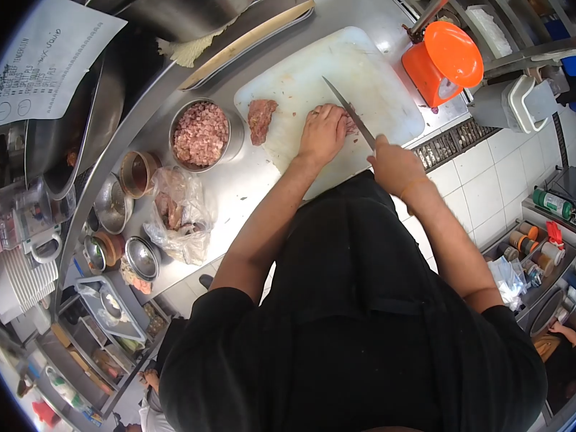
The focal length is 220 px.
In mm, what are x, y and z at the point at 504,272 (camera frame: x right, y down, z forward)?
(1338, 351, 842)

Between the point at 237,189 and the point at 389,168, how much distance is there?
41.6 centimetres

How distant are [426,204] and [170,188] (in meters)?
0.61

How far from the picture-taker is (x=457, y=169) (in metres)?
1.20

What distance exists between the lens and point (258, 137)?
49.4 cm

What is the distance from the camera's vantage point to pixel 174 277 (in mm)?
748

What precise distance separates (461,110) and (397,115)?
25.1cm

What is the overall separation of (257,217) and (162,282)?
647 mm

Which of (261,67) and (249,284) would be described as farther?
(261,67)

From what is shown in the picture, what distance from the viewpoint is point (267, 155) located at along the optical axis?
561 millimetres

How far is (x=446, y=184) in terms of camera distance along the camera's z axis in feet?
4.05

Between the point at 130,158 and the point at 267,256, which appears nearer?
the point at 267,256

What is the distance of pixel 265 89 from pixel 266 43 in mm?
148

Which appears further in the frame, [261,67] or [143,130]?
[143,130]

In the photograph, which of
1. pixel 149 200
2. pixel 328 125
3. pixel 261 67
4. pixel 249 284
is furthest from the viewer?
pixel 149 200

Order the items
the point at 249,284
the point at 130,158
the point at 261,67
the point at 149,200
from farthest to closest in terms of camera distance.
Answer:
the point at 149,200 > the point at 130,158 > the point at 261,67 > the point at 249,284

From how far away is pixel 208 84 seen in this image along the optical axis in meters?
0.51

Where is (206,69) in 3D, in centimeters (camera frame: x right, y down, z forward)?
(-22.5, -39.1, 46.8)

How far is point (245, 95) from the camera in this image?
0.50 meters

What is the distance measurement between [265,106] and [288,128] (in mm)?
79

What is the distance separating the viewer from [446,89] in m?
0.41

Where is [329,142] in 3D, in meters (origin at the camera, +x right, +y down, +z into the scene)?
(0.084, -0.152, 0.432)

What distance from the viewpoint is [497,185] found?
115.7 cm
